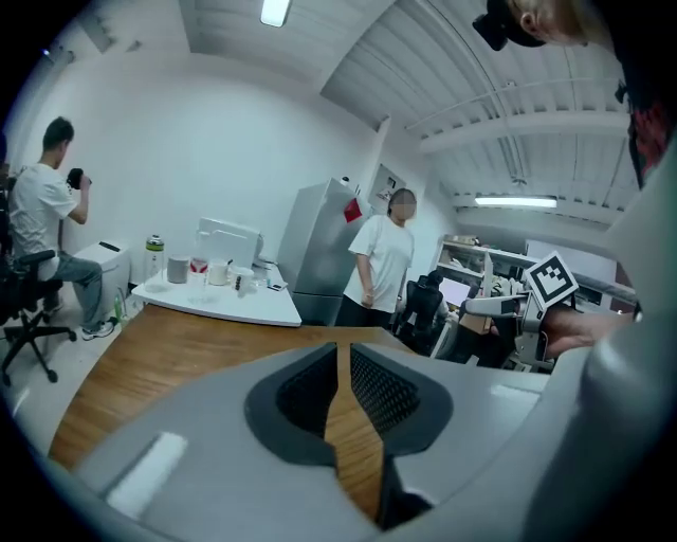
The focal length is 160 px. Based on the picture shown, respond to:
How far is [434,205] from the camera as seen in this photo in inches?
109.63

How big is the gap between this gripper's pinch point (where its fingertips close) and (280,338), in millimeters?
454

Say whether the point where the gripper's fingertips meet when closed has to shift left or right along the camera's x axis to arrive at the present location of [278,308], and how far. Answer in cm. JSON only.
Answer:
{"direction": "left", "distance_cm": 26.4}

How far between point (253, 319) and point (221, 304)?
0.434ft

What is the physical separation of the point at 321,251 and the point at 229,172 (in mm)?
1161

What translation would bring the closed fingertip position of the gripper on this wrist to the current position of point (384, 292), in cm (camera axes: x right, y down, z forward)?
(28.5, 12.0, 95.9)

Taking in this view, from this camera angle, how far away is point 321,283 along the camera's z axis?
1.227 meters

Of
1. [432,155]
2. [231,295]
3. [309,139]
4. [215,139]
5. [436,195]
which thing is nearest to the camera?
[231,295]

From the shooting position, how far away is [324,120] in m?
1.426

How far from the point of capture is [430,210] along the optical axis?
2728 mm

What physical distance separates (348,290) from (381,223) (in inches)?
20.35

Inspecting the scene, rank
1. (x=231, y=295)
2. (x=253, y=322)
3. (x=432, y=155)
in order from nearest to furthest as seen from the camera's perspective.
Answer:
(x=253, y=322)
(x=231, y=295)
(x=432, y=155)

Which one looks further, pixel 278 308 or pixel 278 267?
pixel 278 267

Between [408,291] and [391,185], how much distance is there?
1.420m

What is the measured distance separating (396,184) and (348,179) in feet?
3.122

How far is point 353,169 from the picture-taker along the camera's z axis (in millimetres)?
1725

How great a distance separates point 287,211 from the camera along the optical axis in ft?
4.905

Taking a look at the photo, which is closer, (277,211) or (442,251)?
(277,211)

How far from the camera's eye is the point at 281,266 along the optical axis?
53.95 inches

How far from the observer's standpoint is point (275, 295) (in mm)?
722

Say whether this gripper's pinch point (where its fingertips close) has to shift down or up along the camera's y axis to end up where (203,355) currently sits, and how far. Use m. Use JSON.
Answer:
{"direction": "down", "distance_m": 0.158}

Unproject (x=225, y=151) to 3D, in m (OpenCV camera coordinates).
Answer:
(-1.066, -1.065, 1.088)

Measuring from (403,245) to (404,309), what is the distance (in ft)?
4.606

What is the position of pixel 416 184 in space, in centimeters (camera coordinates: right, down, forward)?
(110.6, -123.0, 209.9)

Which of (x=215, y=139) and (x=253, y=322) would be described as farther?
(x=215, y=139)

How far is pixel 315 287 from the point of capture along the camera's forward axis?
120.8 cm

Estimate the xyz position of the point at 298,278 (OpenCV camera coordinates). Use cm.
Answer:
(-30.3, 8.1, 110.5)
